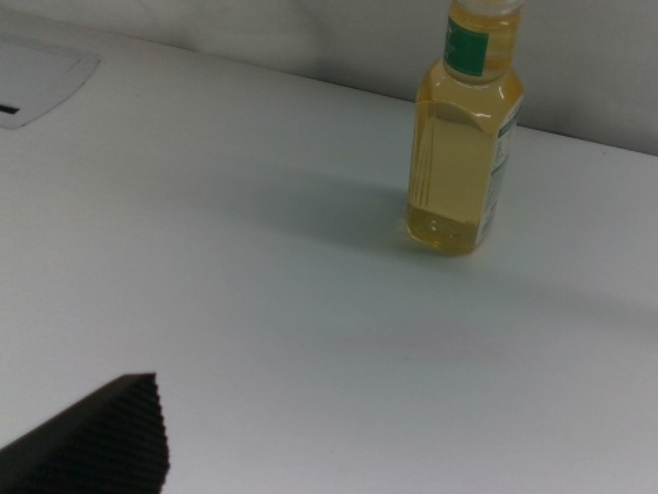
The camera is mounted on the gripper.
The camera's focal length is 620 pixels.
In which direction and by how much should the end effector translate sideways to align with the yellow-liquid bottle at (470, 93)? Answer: 33mm right
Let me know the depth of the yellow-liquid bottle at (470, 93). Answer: about 360mm
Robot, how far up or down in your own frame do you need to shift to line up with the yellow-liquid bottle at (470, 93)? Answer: 33mm up
